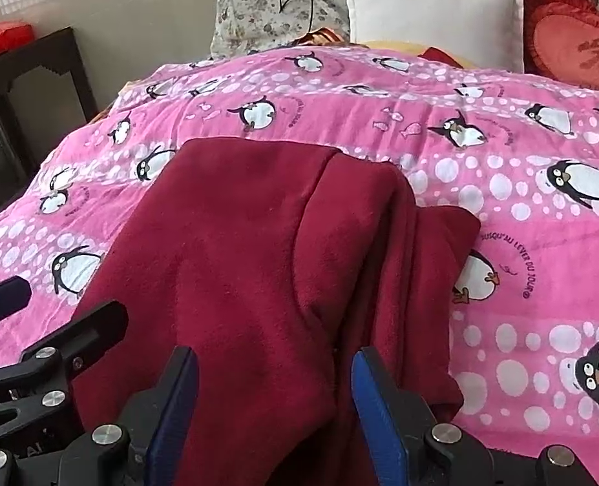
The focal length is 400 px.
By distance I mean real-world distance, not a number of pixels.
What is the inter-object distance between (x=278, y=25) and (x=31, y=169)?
2079 millimetres

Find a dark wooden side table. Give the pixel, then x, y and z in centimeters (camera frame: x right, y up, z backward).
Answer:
(0, 105), at (-178.8, 86.6, -182.0)

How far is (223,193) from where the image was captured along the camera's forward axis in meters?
0.240

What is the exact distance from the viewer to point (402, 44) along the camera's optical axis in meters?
0.701

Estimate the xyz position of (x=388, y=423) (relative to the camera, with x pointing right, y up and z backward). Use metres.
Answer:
(0.020, -0.040, -0.081)

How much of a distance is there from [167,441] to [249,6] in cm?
107.3

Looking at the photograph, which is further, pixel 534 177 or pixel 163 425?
pixel 534 177

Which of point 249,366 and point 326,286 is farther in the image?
point 326,286

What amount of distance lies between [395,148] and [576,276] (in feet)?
0.566

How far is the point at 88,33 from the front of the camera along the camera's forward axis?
145.7 cm

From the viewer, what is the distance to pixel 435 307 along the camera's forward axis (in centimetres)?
17.0

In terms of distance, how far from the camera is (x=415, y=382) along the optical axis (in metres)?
0.147

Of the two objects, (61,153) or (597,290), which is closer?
(597,290)

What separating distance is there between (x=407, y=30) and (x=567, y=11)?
403 mm

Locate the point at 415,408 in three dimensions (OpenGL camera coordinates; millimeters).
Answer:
(28, -38, -85)

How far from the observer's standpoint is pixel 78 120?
69.85 inches

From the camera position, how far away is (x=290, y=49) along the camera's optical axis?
0.478 metres

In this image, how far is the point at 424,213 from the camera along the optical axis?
0.227m
